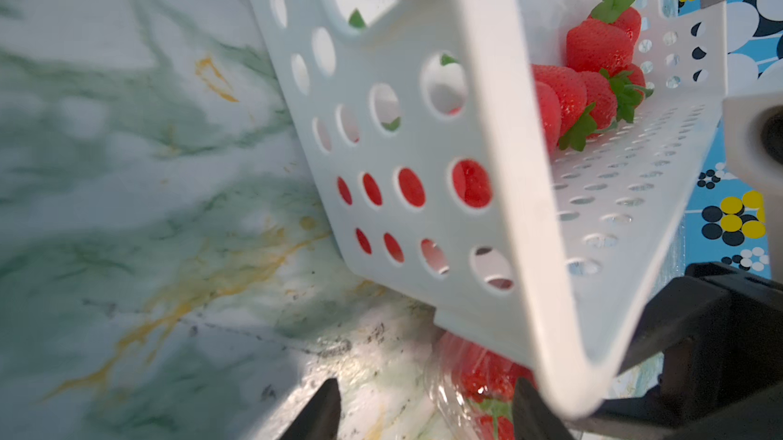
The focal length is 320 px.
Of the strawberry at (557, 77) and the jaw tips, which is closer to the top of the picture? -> the strawberry at (557, 77)
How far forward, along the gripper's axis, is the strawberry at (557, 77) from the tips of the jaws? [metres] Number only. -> 0.116
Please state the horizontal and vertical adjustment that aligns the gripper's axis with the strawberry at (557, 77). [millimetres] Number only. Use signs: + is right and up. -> 72, 75
